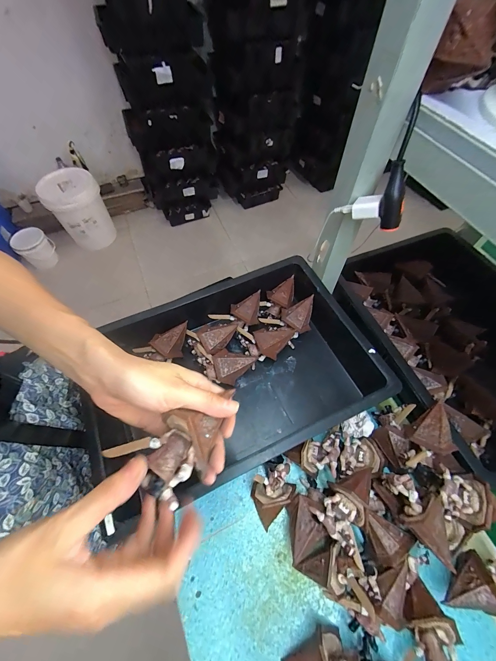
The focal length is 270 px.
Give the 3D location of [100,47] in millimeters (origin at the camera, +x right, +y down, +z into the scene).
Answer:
(-616, -1179, 1115)

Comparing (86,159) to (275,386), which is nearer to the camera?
(275,386)

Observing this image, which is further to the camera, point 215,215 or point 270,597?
point 215,215

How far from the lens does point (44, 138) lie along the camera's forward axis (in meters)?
1.36

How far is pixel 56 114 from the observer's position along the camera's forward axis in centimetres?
129.7

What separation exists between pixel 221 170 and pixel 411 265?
54.32 inches

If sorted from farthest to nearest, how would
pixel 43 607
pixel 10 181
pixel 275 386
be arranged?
pixel 10 181 → pixel 275 386 → pixel 43 607

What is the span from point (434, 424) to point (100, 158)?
1.89 metres

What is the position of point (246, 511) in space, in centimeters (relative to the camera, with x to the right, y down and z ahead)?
(-0.3, 27.9, 41.1)

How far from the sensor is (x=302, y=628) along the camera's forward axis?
34.7 centimetres

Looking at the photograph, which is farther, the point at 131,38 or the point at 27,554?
the point at 131,38

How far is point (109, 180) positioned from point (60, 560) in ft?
6.30

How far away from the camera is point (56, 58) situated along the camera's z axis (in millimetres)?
1147

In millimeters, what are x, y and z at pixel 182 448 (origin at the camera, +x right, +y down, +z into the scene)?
(-55, 99, 225)

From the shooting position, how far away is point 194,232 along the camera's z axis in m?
1.69

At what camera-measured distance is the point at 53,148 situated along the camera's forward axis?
4.567 ft

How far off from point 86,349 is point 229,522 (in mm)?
346

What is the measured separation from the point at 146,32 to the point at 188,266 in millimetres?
1026

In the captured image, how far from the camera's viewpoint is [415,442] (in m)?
0.38

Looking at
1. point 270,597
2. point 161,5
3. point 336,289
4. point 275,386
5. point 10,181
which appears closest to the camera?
point 270,597

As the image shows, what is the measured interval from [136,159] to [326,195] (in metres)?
1.19

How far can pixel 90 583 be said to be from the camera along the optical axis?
0.507ft

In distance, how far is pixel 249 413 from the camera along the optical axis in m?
0.48
